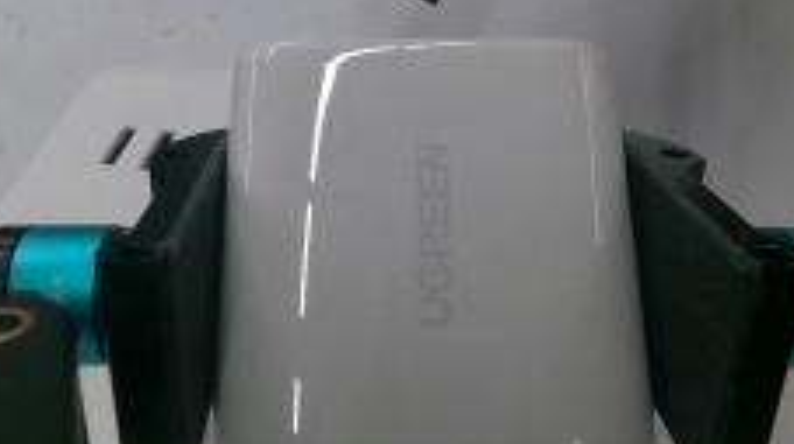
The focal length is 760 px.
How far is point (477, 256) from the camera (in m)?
0.075
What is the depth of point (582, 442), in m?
0.070
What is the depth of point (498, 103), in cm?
8.0
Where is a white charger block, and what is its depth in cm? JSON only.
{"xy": [435, 323], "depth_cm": 7.3}
